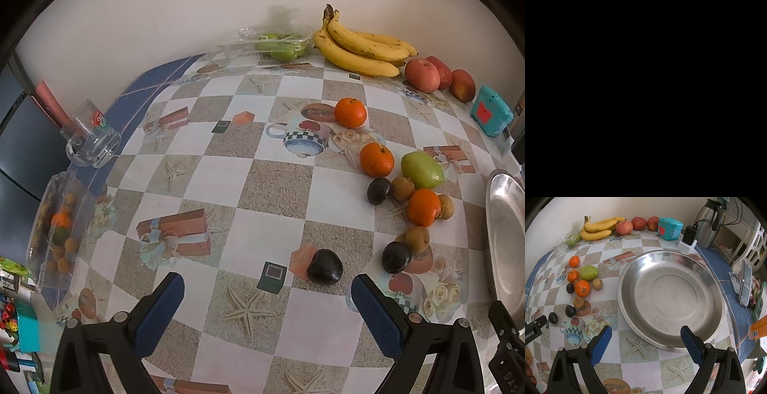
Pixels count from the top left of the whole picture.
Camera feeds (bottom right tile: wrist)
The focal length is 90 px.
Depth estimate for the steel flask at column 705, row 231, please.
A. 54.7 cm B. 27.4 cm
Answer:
B
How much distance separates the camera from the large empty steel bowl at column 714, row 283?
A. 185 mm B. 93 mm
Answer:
A
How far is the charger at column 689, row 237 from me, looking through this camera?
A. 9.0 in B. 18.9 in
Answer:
A
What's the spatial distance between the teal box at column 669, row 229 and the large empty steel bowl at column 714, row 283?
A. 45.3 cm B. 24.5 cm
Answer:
B
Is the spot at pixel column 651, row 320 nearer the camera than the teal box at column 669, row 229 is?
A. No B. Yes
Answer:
B
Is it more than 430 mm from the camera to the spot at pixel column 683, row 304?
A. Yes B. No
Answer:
B
